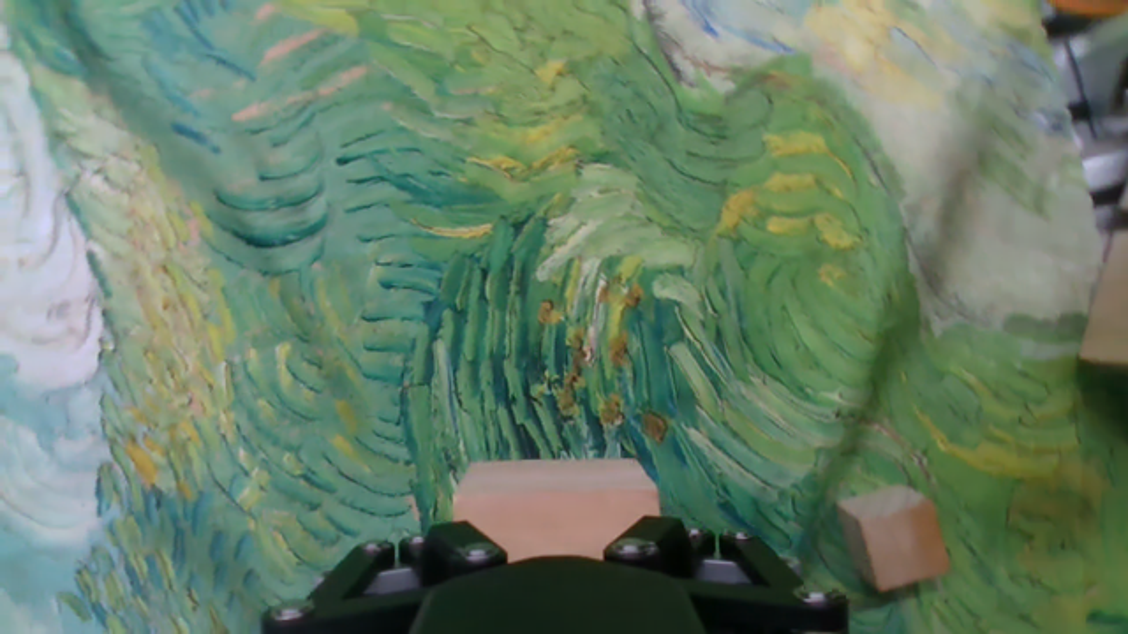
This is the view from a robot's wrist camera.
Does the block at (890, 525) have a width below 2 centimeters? No
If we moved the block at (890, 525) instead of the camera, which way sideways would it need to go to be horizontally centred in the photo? left
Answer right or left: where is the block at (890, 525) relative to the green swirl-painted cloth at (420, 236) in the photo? right
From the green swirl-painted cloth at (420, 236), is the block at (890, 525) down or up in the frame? down
